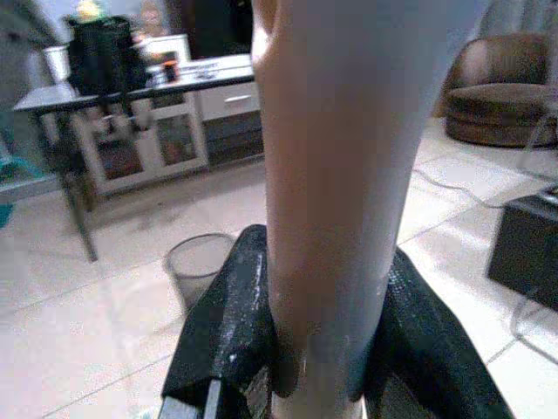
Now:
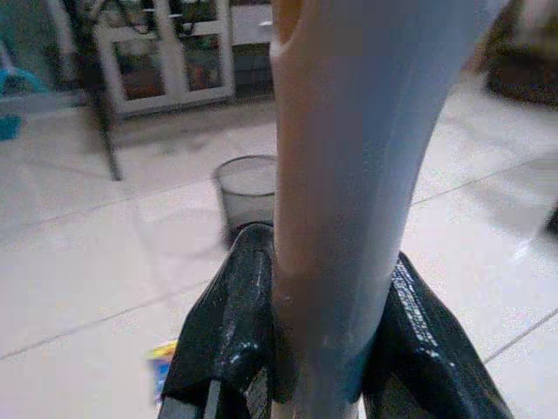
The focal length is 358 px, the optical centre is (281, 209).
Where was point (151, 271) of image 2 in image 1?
[114, 352]
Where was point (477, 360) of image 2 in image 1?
on the gripper
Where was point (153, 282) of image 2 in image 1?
[116, 362]
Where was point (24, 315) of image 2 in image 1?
out of view
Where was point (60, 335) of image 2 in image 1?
out of view
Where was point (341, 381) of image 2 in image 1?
on the gripper
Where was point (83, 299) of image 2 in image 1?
[49, 386]
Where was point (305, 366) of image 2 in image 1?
on the gripper
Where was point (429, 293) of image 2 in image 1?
on the gripper
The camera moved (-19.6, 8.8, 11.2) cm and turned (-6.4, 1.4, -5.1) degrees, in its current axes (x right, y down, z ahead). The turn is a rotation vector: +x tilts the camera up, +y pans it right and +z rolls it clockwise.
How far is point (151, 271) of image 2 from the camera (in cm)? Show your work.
Same point in image 1: (114, 352)
Lens distortion: small
Corrected for the turn = (114, 352) rotated by (6.4, -1.4, 5.1) degrees = (99, 294)
Parallax in x = 99 - 151 = -52 px
Pixels from centre = 99 - 281 = -182 px
Depth = (focal length * move right - pixels from centre * move ahead) / parallax = (358 * (-19.6) - (-182) * 11.2) / (-52) = (-7016.8 - (-2038.4)) / (-52) = -4978.4 / (-52) = 95.7 cm
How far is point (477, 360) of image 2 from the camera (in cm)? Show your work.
Same point in image 1: it moves with the camera, so can't triangulate
Estimated depth ~ 5.7 cm
